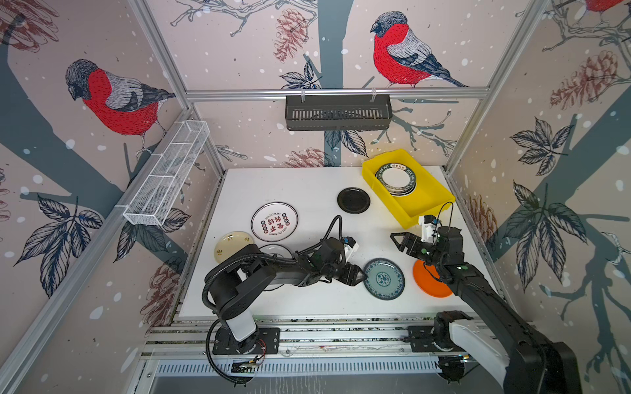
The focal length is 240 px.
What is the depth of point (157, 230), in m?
0.823
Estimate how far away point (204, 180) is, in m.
1.152
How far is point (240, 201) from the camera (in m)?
1.126
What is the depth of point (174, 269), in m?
0.900
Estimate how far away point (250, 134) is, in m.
1.134
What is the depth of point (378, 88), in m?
0.979
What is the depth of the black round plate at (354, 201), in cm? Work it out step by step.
Physical size ≈ 15.5 cm
Edge pixels: (337, 201), (371, 201)
Size in the image = 371 - 337 = 34 px
Depth = focal length · physical size / size in the image = 240 · 15.5 / 34 = 109.4 cm
